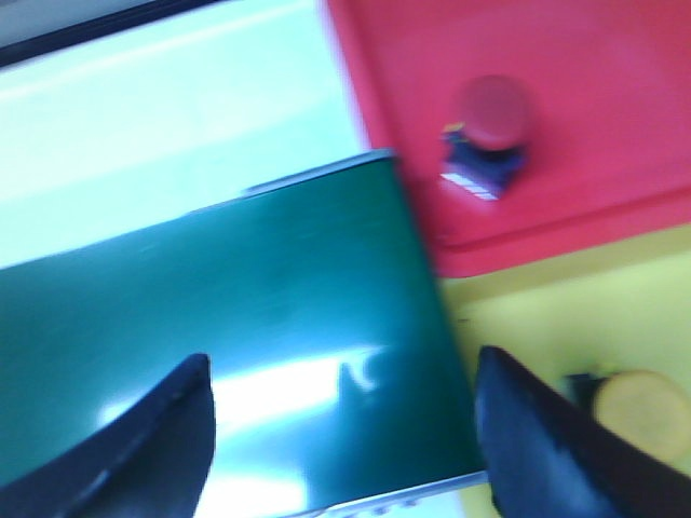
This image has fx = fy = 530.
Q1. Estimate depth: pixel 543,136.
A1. 0.332 m from the camera.

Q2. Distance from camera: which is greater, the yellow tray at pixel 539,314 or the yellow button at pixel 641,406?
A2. The yellow tray.

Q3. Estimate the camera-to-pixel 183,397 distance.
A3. Roughly 0.093 m.

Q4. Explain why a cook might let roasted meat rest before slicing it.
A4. Resting helps the meat keep more of its juices when it is cut.

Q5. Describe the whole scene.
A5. A glossy dark green surface fills much of the view, with a red area and a yellow area beside it. A round-topped red object sits on the red area and a round-topped yellow one on the yellow area. Two dark gripper fingers reach in from the bottom, and the picture is rather blurry.

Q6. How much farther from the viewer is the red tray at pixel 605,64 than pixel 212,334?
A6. Around 0.086 m, I think.

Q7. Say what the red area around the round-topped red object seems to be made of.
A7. Probably plastic

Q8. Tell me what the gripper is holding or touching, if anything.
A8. The gripper doesn't appear to be holding anything, as the space between its fingers looks empty.

